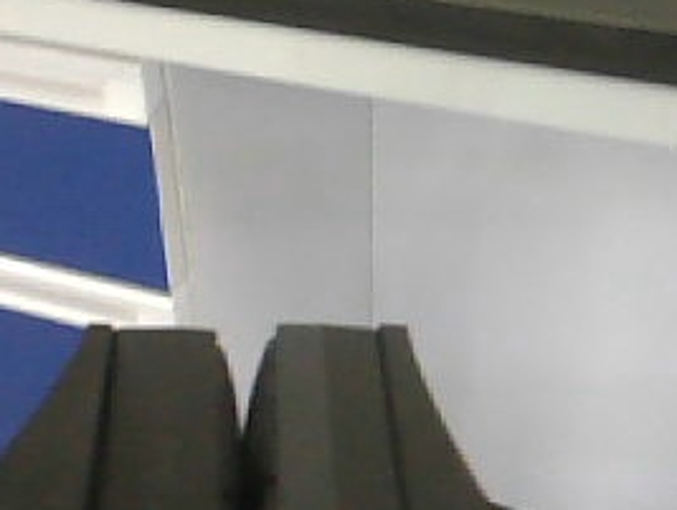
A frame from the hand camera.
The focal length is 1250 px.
how far away is the spot at (498, 257) from the camera in this shot
[meters] Leave out the unit. 1.080
Give the range difference of the spot at (531, 427) relative to the spot at (424, 29). [meters] Leave out the unit. 0.706
Tell me the distance from the viewpoint to the spot at (561, 282). [meters] Leave out the unit. 1.064
Tell me the distance from the camera to the spot at (90, 422). [meters] Leave out the unit. 0.104
Q: distance between the spot at (498, 257) and the spot at (90, 422), in meters? Leave out the unit. 0.988
Of the two, the spot at (171, 369) and the spot at (673, 404), which is closest to the camera? spot at (171, 369)
